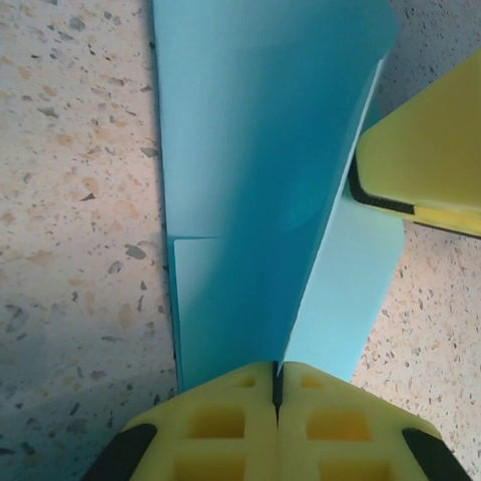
### What's the left-right, up-down, front-back correction to get the jaws on the thin pale cyan-blue paper sheet at (268, 80)?
a) 4 millimeters left / 62 millimeters down / 68 millimeters forward
b) 4 millimeters left / 62 millimeters up / 68 millimeters forward
b) 4 millimeters left / 62 millimeters up / 68 millimeters forward

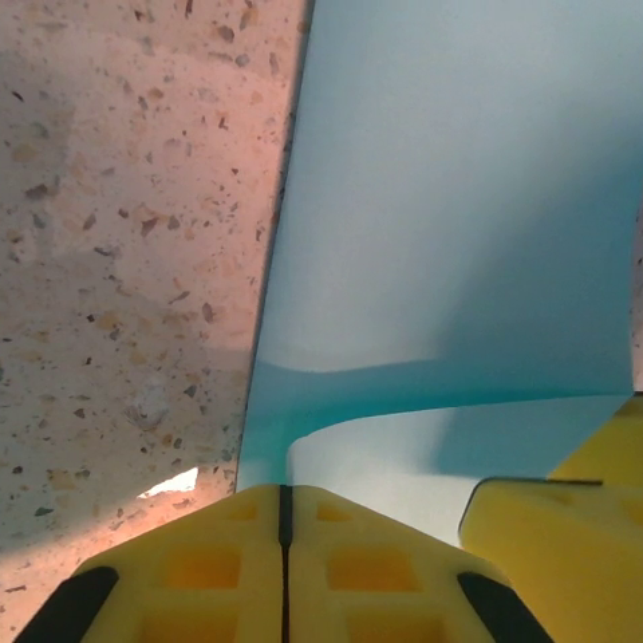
### What's the left-right, up-down, front-back correction to get the jaws on the thin pale cyan-blue paper sheet at (477, 134)?
a) 41 millimeters left / 58 millimeters down / 52 millimeters forward
b) 41 millimeters left / 58 millimeters up / 52 millimeters forward
c) 41 millimeters right / 58 millimeters up / 52 millimeters forward
d) 41 millimeters right / 58 millimeters down / 52 millimeters forward
c) 41 millimeters right / 58 millimeters up / 52 millimeters forward

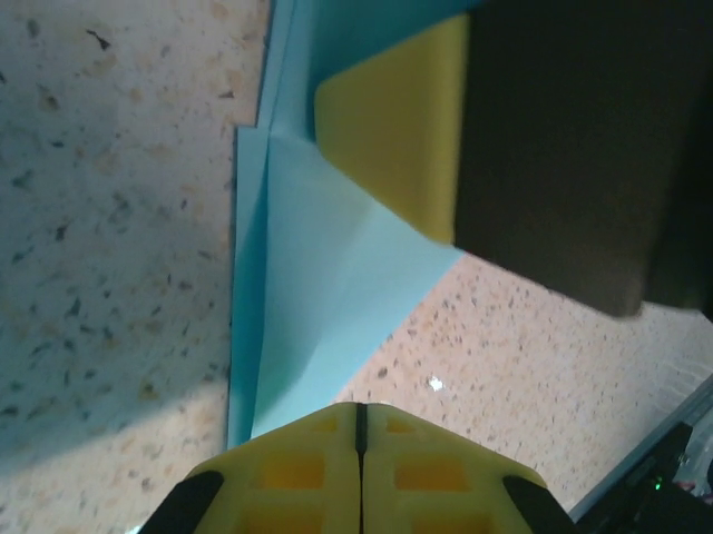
### What's the left-right, up-down, front-back correction to get the jaws on the thin pale cyan-blue paper sheet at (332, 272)?
a) 8 millimeters left / 21 millimeters down / 30 millimeters forward
b) 8 millimeters left / 21 millimeters up / 30 millimeters forward
b) 8 millimeters left / 21 millimeters up / 30 millimeters forward

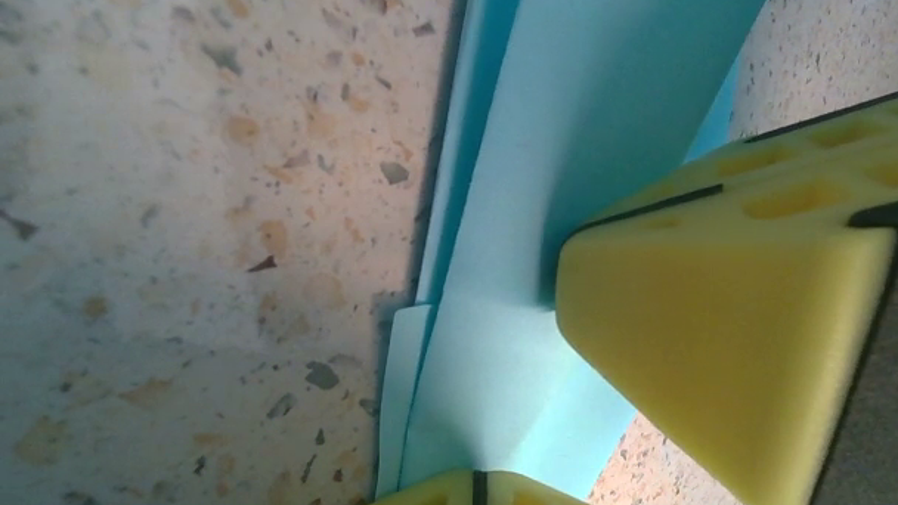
### What's the left-right, up-down, front-back correction to get the jaws on the thin pale cyan-blue paper sheet at (625, 40)?
a) 20 millimeters left / 67 millimeters down / 22 millimeters forward
b) 20 millimeters left / 67 millimeters up / 22 millimeters forward
c) 20 millimeters right / 67 millimeters up / 22 millimeters forward
d) 20 millimeters right / 67 millimeters down / 22 millimeters forward
c) 20 millimeters right / 67 millimeters up / 22 millimeters forward

